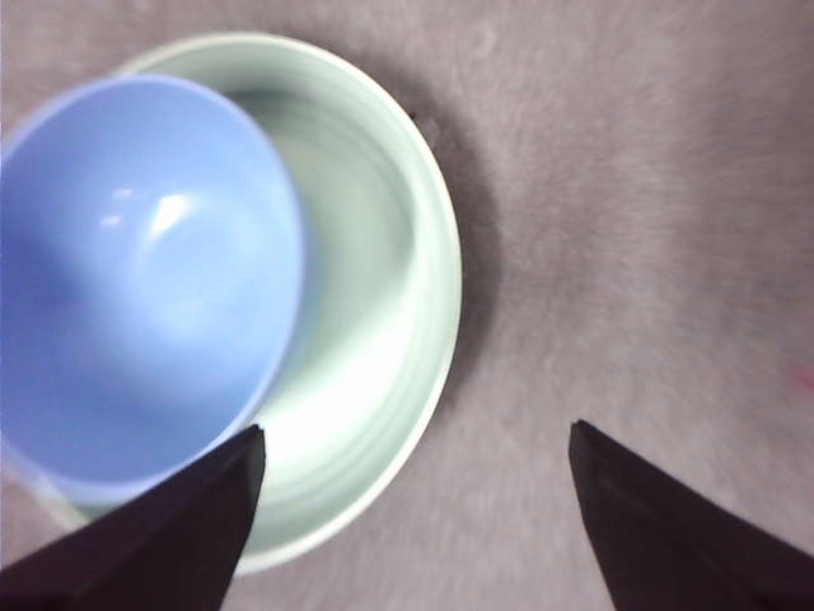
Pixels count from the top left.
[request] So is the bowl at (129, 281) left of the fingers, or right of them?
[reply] Left, no doubt.
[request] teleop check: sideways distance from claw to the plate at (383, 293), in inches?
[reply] That's 0.5 inches to the left.
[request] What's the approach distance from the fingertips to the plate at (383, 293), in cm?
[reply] Looks like 10.3 centimetres.
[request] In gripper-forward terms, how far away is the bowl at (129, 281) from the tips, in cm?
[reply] 13.0 centimetres along the approach axis.
